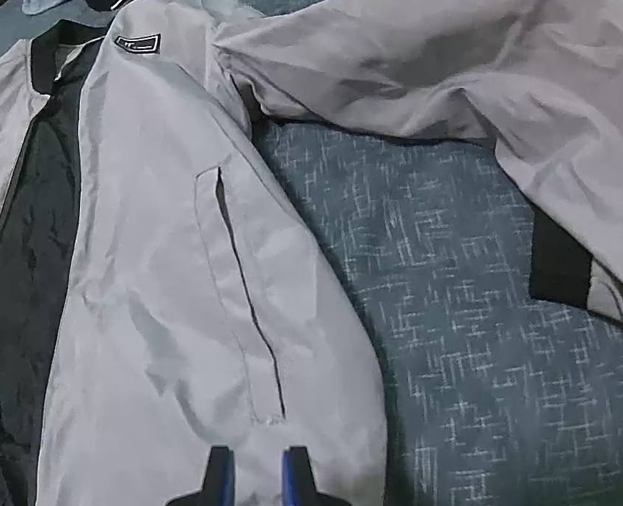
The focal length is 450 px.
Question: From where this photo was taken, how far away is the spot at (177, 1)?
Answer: 0.375 meters

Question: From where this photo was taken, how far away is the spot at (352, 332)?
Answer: 0.198 meters

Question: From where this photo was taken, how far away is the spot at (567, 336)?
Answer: 0.202 meters

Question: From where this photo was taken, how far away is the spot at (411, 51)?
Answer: 0.259 meters

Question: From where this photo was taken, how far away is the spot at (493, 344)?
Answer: 0.210 meters

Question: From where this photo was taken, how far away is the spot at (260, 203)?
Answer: 0.240 meters

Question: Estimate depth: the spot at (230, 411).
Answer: 0.188 meters

